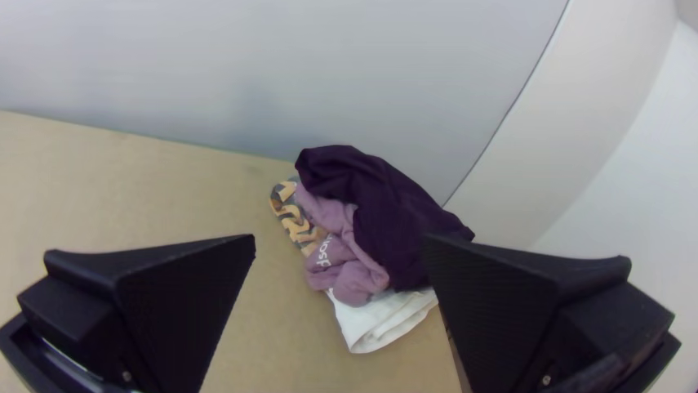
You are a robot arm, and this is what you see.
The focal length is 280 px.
Relative to the camera, the dark purple garment seen at (392, 216) sits at a depth of 12.8 inches.
The estimated depth of the crumpled mauve garment seen at (344, 270) from the camera is 13.6 inches.
Looking through the camera, the spot at pixel (548, 154) is about 32.2 inches away.
Seen from the camera, the spot at pixel (285, 54) lies at a depth of 17.7 inches.
Subtracting the depth of the spot at pixel (335, 363) from that of the spot at pixel (220, 207) gives 4.0 inches.
The spot at pixel (184, 222) appears at a camera distance of 14.7 inches.
